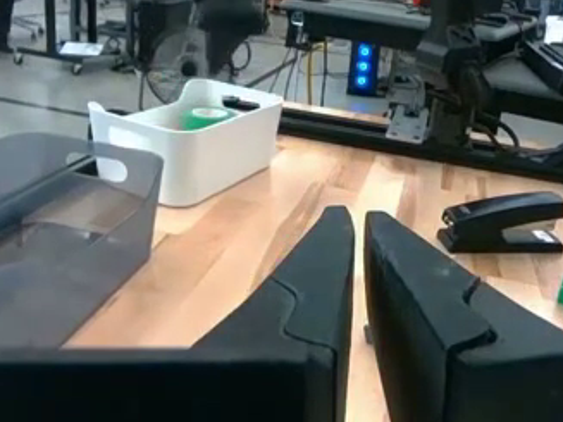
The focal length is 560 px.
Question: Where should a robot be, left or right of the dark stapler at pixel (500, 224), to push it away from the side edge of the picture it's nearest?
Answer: Right

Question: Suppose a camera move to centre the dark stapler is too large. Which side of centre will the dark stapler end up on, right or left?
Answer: Left

